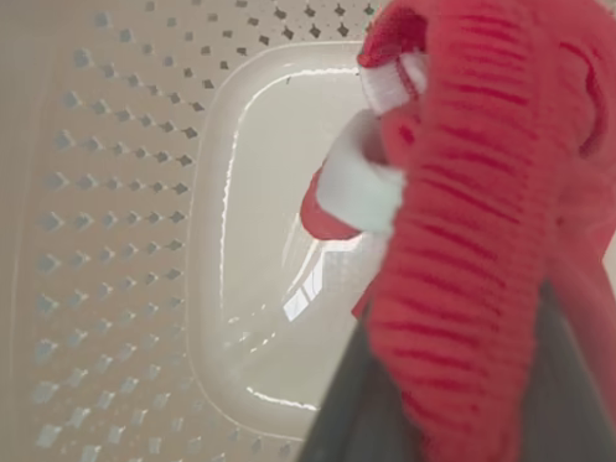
1. Can you tell how far point x=206, y=165 is from the camera? Reply in plain English.
Seen from the camera, point x=206, y=165 lies at a depth of 29.7 centimeters.
2. Which of point x=4, y=237 and point x=243, y=181 is the camera farther from? Reply in plain English.
Of point x=4, y=237 and point x=243, y=181, the more distant from the viewpoint is point x=243, y=181.
3. What is the distance between point x=206, y=165 and point x=203, y=183, measured point to point? Reply in plain English.
The estimated distance from point x=203, y=183 to point x=206, y=165 is 0.9 centimeters.
4. the depth at point x=203, y=183? Reply in plain English.
Point x=203, y=183 appears at a camera distance of 29.8 centimeters.
5. camera to point x=169, y=20 distance pls
Reply in plain English.
Point x=169, y=20 appears at a camera distance of 22.7 centimeters.
6. Looking at this photo, what's the depth of point x=353, y=4? Reply in plain English.
Seen from the camera, point x=353, y=4 lies at a depth of 25.8 centimeters.
